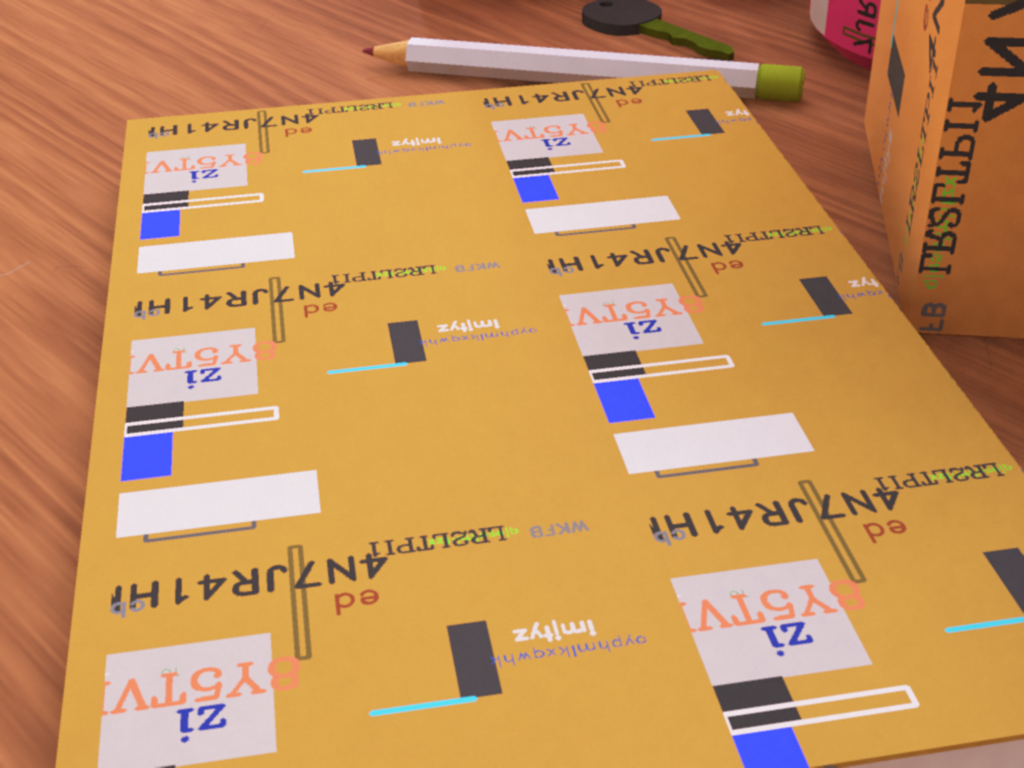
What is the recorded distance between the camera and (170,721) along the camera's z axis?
0.570ft

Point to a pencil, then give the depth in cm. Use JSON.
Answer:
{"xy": [582, 65], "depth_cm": 36.3}

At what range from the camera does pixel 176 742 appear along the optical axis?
0.561ft

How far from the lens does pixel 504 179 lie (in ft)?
0.96

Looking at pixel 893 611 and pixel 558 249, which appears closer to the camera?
pixel 893 611

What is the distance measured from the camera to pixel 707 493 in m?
0.21

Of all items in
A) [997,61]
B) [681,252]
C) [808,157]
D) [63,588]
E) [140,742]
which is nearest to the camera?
[140,742]

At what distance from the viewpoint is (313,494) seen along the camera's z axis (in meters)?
0.21

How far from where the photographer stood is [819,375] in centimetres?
23.3

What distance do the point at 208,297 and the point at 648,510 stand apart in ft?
0.32

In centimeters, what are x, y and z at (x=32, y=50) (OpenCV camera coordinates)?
(-13.5, -9.4, 39.4)

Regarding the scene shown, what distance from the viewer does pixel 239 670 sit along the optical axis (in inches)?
7.11

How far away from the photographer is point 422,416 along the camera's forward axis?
22.5cm

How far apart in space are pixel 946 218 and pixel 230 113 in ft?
0.53

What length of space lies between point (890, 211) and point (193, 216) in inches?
5.69

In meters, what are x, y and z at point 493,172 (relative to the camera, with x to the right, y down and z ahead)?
(-0.004, -0.044, 0.295)

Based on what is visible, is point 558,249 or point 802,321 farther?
point 558,249

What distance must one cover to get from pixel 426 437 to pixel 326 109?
0.13m
